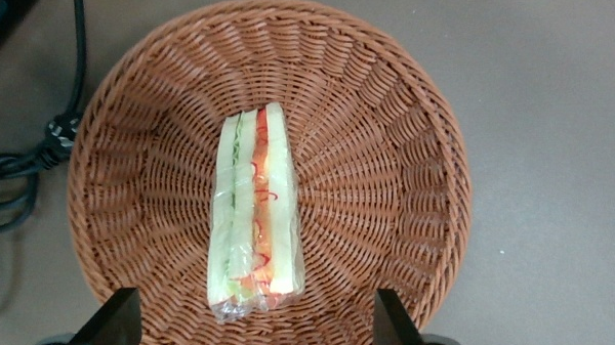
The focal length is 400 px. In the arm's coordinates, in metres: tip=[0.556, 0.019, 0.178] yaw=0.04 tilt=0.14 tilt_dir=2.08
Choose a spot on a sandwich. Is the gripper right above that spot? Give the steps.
Sandwich: at (254, 213)
Going straight down, the gripper lands at: (273, 256)
Gap right in the image ≈ -0.013 m
Gap up in the image ≈ 0.021 m
Image right, in the arm's axes = (cos(yaw), sin(yaw)) = (cos(0.04), sin(0.04)) = (0.999, 0.040)
Image up, in the arm's axes = (-sin(yaw), cos(yaw)) = (-0.040, 0.999)
Move = gap right * image right + gap up * image up = -0.013 * (0.999, 0.040) + 0.021 * (-0.040, 0.999) = (-0.014, 0.020) m
New position = tip + move = (0.556, 0.019) + (-0.014, 0.020) = (0.542, 0.039) m
Length of the move = sqrt((-0.014)^2 + 0.020^2) = 0.024 m
Lined up (within 0.02 m)? 0.024 >= 0.02, so no
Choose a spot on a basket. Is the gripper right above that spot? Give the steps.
Basket: at (390, 121)
Going straight down, the gripper lands at: (273, 256)
Gap right in the image ≈ 0.083 m
Gap up in the image ≈ 0.081 m
Image right, in the arm's axes = (cos(yaw), sin(yaw)) = (cos(0.04), sin(0.04)) = (0.999, 0.040)
Image up, in the arm's axes = (-sin(yaw), cos(yaw)) = (-0.040, 0.999)
Move = gap right * image right + gap up * image up = 0.083 * (0.999, 0.040) + 0.081 * (-0.040, 0.999) = (0.080, 0.084) m
New position = tip + move = (0.556, 0.019) + (0.080, 0.084) = (0.636, 0.103) m
Length of the move = sqrt(0.080^2 + 0.084^2) = 0.116 m
Lined up (within 0.02 m)? 0.116 >= 0.02, so no
